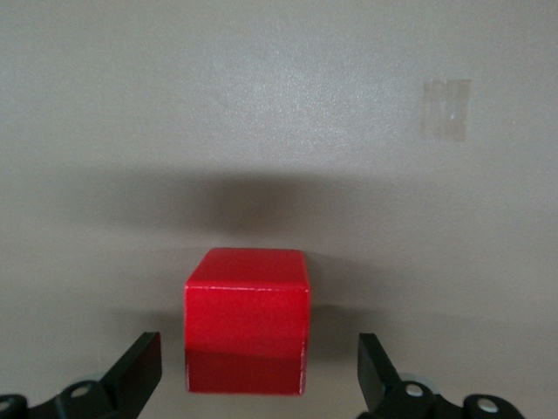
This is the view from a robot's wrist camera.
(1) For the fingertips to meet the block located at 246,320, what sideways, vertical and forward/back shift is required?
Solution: Left: 0.003 meters; up: 0.023 meters; back: 0.031 meters.
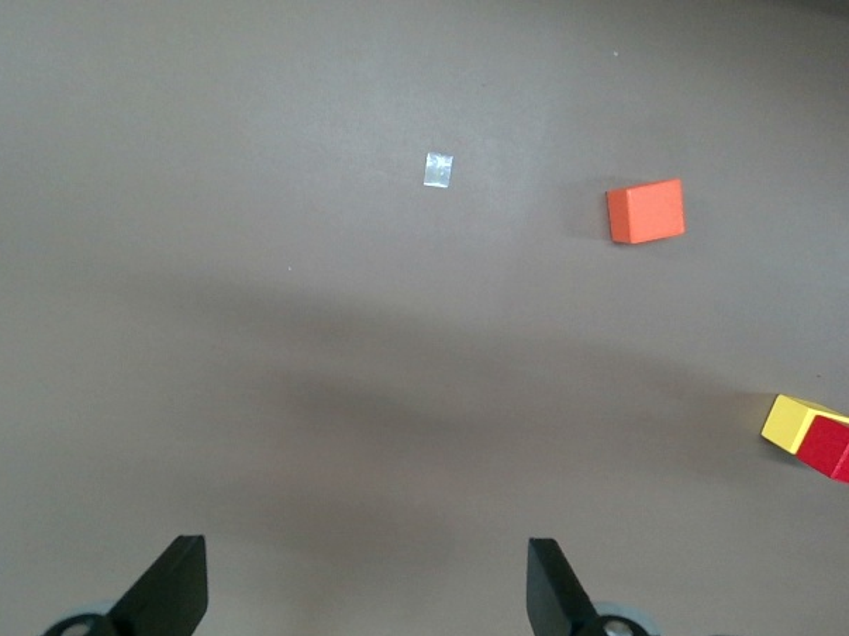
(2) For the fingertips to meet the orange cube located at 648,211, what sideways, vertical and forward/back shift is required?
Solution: Right: 0.229 meters; up: 0.152 meters; forward: 0.336 meters.
